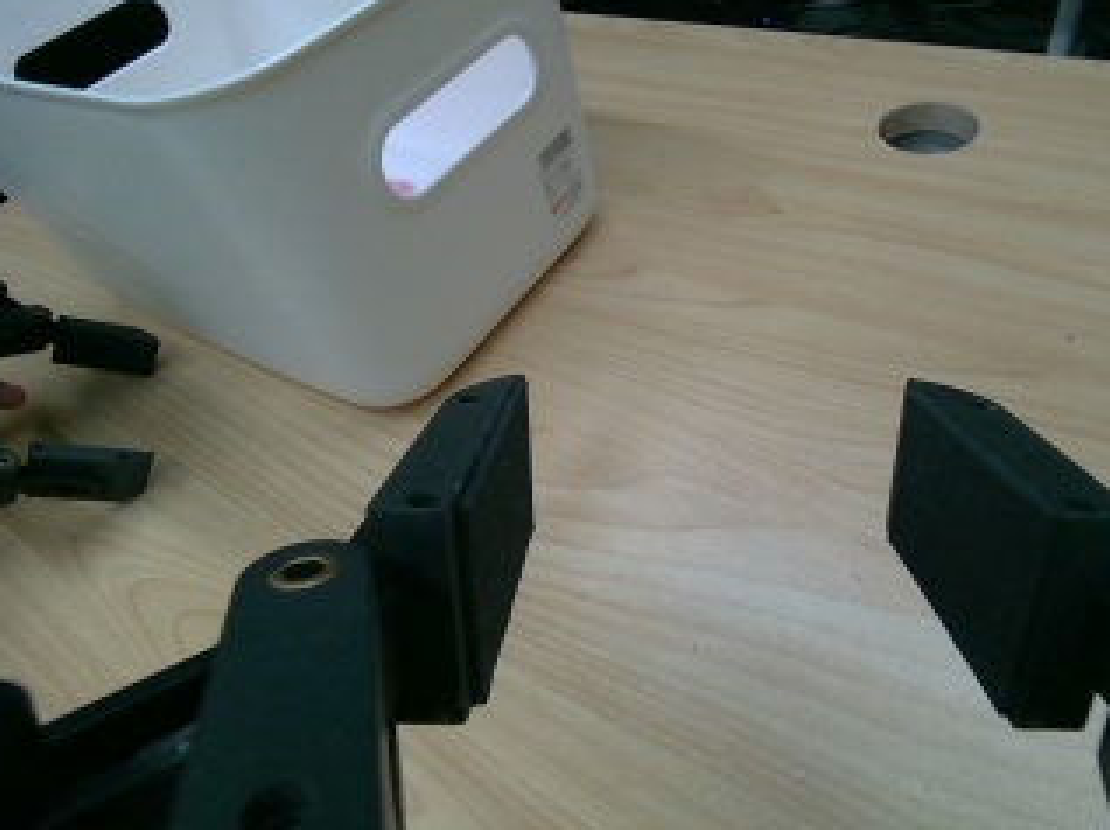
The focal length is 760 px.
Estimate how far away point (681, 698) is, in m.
0.227
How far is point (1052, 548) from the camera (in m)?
0.070
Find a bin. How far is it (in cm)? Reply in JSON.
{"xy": [299, 155], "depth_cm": 22.9}
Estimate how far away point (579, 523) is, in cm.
27.3
